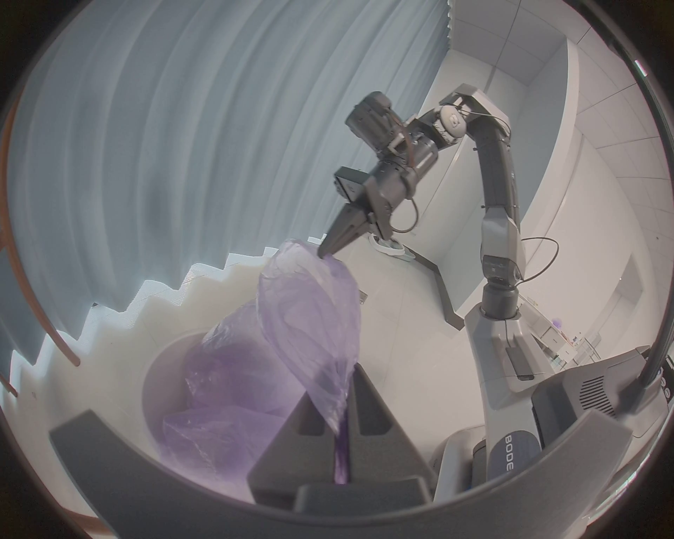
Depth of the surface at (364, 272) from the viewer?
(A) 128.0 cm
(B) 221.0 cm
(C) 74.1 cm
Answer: (A)
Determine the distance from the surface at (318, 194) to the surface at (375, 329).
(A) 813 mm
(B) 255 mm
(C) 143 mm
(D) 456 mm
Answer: (A)
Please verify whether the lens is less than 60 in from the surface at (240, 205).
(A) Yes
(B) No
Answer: (A)
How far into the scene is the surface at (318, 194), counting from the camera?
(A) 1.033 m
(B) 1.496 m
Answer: (A)
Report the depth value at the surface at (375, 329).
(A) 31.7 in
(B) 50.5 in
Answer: (A)
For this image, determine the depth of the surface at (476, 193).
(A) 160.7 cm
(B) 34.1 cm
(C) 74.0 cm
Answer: (A)
